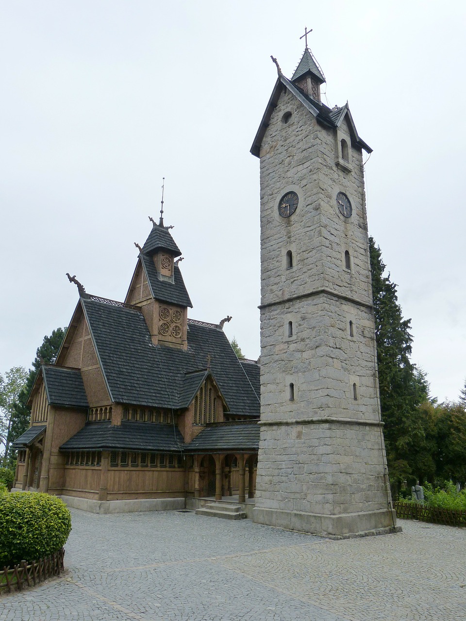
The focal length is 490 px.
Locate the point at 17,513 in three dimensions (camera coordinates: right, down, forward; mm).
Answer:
(-3977, 3736, 9047)

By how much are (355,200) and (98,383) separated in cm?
1421

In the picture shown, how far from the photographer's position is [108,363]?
74.9ft

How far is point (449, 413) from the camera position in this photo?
30.0 meters

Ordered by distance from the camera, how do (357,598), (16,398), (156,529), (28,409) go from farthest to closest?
1. (16,398)
2. (28,409)
3. (156,529)
4. (357,598)

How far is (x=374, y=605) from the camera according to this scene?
27.0ft

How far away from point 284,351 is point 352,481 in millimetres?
4788

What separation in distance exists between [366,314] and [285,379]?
13.3 ft

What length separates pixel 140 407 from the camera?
22641 mm

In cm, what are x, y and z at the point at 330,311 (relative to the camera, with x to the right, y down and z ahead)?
(329, 4, 1659)

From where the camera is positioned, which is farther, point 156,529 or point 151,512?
point 151,512

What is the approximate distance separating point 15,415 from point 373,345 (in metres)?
38.0

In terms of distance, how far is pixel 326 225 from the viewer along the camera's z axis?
688 inches

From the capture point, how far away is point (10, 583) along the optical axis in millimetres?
8320

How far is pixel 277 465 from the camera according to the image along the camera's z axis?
54.6 feet

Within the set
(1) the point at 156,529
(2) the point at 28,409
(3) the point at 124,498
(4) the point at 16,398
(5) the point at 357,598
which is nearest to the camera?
(5) the point at 357,598

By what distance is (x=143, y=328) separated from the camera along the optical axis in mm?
26688

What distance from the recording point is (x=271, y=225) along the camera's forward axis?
19328mm

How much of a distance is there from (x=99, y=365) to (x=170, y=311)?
5762 mm

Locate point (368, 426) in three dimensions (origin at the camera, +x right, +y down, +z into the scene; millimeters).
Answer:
(4627, 3979, 16797)

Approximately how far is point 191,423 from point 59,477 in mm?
6509

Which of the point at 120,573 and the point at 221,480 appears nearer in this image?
the point at 120,573
